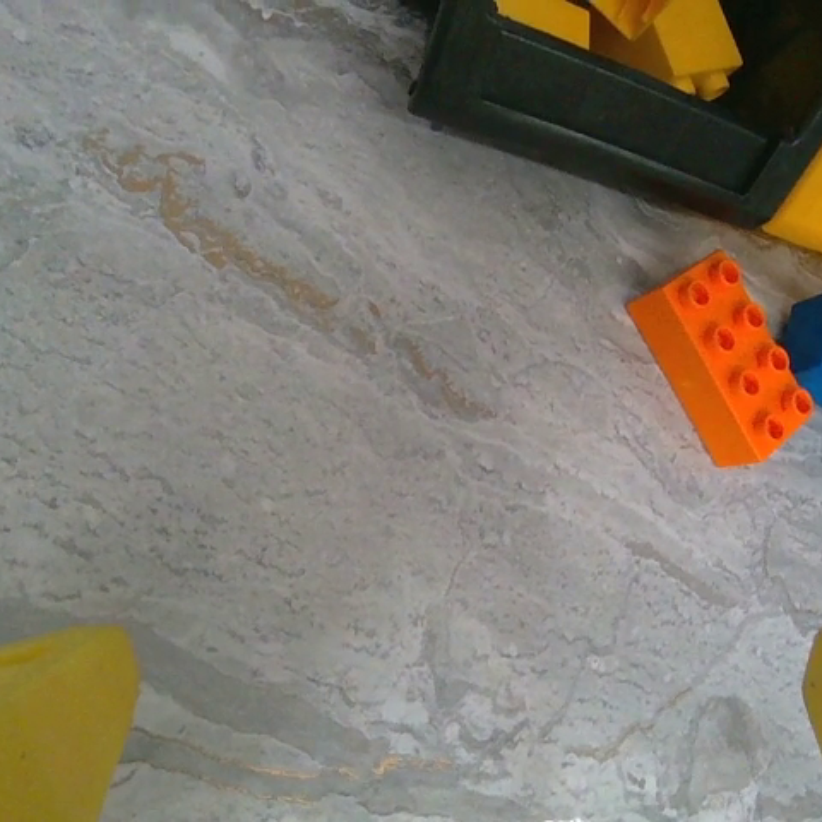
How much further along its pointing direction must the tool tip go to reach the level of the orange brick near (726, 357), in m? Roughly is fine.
about 0.13 metres
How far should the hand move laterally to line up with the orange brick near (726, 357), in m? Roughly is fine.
0.08 metres right
